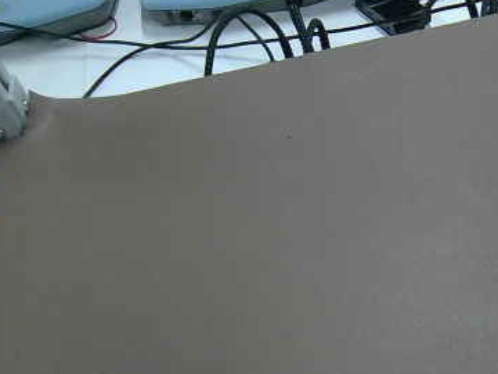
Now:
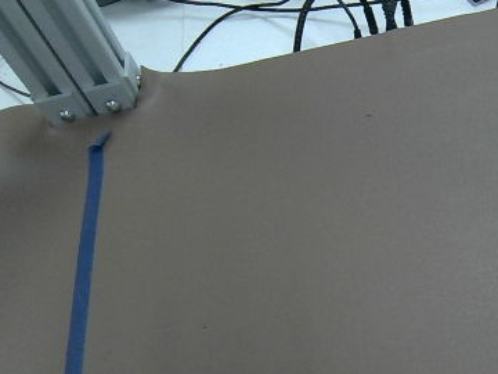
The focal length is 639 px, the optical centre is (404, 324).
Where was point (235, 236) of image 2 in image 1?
[140, 269]
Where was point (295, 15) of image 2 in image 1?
[205, 51]
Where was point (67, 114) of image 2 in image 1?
out of view
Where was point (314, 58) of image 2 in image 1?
[227, 81]
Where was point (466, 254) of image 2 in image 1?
[405, 276]
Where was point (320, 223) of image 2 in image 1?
[238, 251]
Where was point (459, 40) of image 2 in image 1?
[383, 62]
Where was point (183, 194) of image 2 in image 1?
[78, 226]
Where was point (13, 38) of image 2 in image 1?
out of view
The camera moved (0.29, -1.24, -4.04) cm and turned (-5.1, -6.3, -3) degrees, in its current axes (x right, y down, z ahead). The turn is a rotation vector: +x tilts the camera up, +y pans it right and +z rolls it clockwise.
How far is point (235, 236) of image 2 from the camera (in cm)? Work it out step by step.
Same point in image 1: (140, 269)
Lens distortion: small
With the camera's turn undone = (140, 269) rotated by (5.1, 6.3, 3) degrees = (221, 203)
Shift in y = 203 − 236 = -33 px
Pixels from centre = 203 − 324 = -121 px
Depth = (focal length × move down − pixels from centre × move ahead) ÷ shift = (639 × (-1.24) − (-121) × (-4.04)) ÷ (-33) = (-792.36 − 488.84) ÷ (-33) = -1281.2 ÷ (-33) = 38.8 cm
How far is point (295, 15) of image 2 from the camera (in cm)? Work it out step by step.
Same point in image 1: (205, 51)
Lens distortion: small
With the camera's turn undone = (205, 51) rotated by (5.1, 6.3, 3) degrees = (289, -19)
Shift in y = -19 − 15 = -34 px
Pixels from centre = -19 − 324 = -343 px
Depth = (focal length × move down − pixels from centre × move ahead) ÷ shift = (639 × (-1.24) − (-343) × (-4.04)) ÷ (-34) = (-792.36 − 1385.72) ÷ (-34) = -2178.08 ÷ (-34) = 64.1 cm
